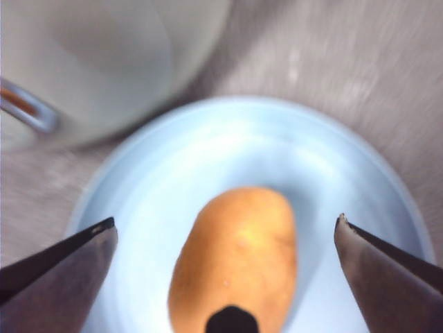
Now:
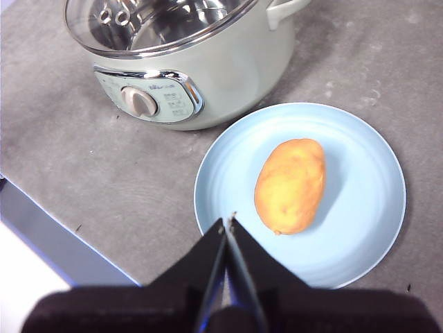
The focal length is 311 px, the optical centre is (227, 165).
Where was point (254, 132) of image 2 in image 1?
[171, 154]
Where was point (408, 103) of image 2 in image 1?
[423, 94]
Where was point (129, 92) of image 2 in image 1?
out of view
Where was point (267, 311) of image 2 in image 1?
on the gripper
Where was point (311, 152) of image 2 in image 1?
[272, 234]
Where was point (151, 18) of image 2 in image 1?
out of view
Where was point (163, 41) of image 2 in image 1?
out of view
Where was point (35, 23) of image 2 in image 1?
out of view
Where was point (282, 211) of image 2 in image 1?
out of view
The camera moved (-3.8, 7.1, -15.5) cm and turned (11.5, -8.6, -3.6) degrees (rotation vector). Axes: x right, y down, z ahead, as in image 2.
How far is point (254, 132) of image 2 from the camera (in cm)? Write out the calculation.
Match in image 1: (171, 154)
Lens distortion: small
Without the rotation = (171, 154) rotated by (-11.5, 8.6, 3.6) degrees = (217, 215)
Parallax in y = 215 - 132 = 83 px
Pixels from centre = 215 - 165 = 50 px
Depth = (focal length * move down - pixels from centre * move ahead) / parallax = (311 * 7.1 - 50 * (-15.5)) / 83 = (2208.1 - (-775)) / 83 = 2983.1 / 83 = 35.9 cm
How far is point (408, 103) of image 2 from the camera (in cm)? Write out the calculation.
Match in image 1: (423, 94)
Lens distortion: small
Without the rotation = (423, 94) rotated by (-11.5, 8.6, 3.6) degrees = (493, 168)
Parallax in x = 493 - 408 = 85 px
Pixels from centre = 493 - 227 = 266 px
Depth = (focal length * move right - pixels from centre * move ahead) / parallax = (311 * (-3.8) - 266 * (-15.5)) / 85 = (-1181.8 - (-4123)) / 85 = 2941.2 / 85 = 34.6 cm
